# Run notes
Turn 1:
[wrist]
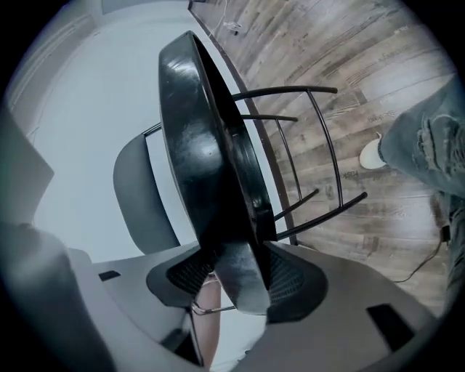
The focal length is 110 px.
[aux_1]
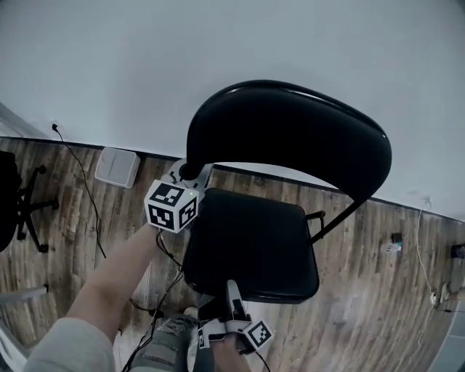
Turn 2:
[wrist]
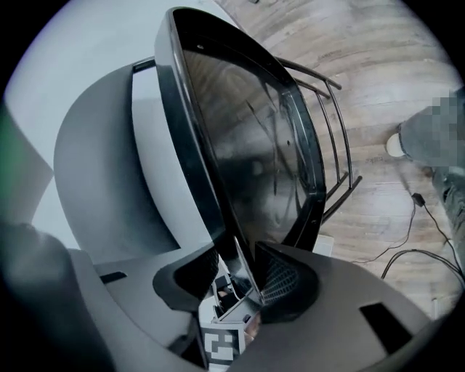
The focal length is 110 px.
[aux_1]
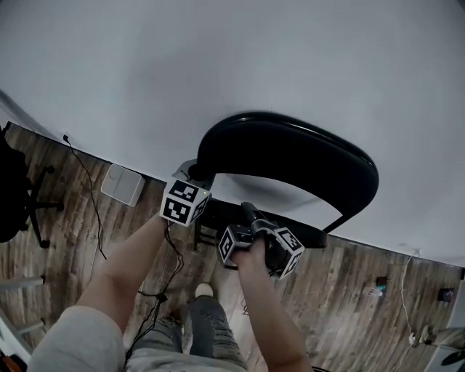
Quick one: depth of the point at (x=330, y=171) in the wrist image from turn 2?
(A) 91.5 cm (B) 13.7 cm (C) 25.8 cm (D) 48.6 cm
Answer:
(D)
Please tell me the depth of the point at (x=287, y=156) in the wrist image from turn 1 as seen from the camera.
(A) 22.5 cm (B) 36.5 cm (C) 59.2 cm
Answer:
(C)
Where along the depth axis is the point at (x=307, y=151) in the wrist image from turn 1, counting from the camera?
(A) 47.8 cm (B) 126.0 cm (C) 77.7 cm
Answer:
(A)
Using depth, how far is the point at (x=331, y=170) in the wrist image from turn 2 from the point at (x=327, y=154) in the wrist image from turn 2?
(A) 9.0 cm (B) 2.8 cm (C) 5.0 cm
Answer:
(A)
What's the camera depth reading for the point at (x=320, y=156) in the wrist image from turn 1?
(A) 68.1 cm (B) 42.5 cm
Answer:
(B)
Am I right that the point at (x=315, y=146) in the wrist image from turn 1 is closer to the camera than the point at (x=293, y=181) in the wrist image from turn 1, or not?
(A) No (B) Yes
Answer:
(B)
